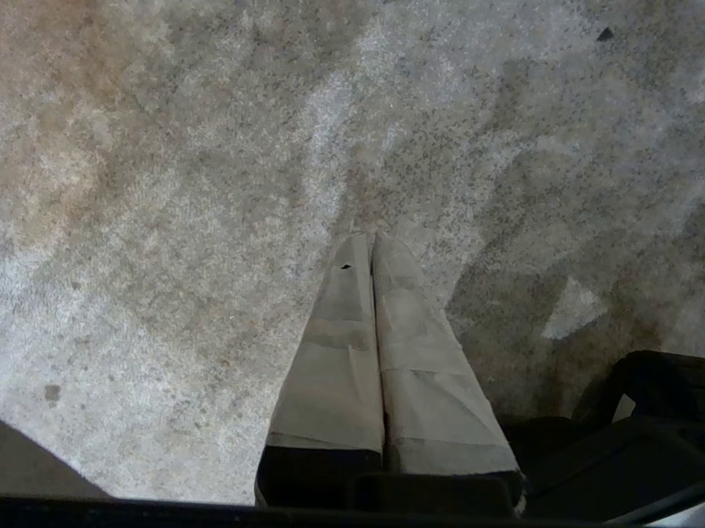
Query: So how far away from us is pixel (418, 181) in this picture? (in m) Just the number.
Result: 0.462
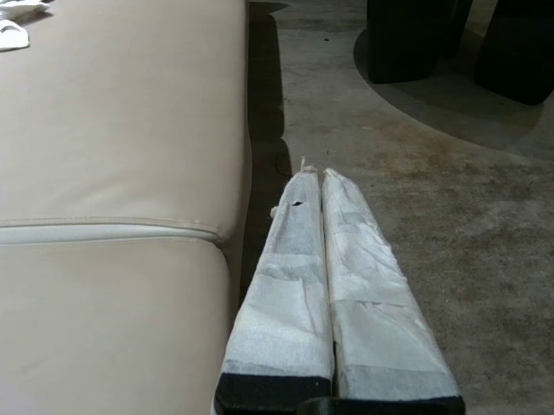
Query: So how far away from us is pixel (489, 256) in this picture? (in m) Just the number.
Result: 0.956
